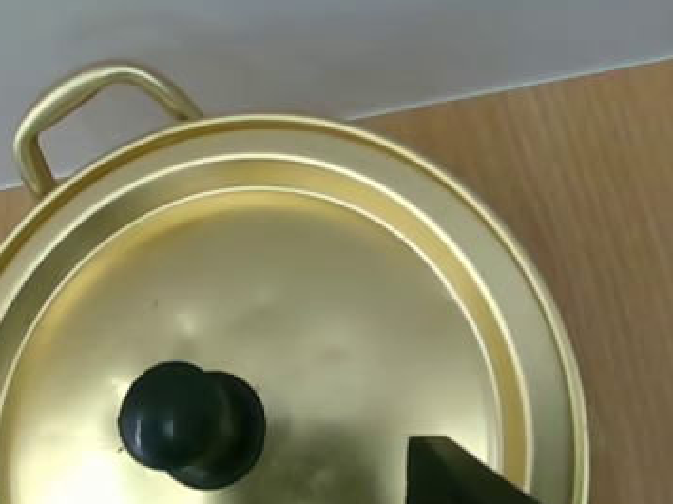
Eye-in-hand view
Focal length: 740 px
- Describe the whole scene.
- A gold-coloured metal pot with its lid on sits on a light brown wood-grain surface, next to a pale grey area. The lid has a rounded black knob, and a looped metal handle sticks out at the pot's side. A dark shape, probably part of the gripper, pokes in at the bottom edge.
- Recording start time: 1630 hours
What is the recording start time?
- 1630 hours
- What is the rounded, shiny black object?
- A lid knob
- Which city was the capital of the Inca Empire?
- Cusco was the capital of the Inca Empire.
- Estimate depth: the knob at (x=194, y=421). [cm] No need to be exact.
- ~15 cm
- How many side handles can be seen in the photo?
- One
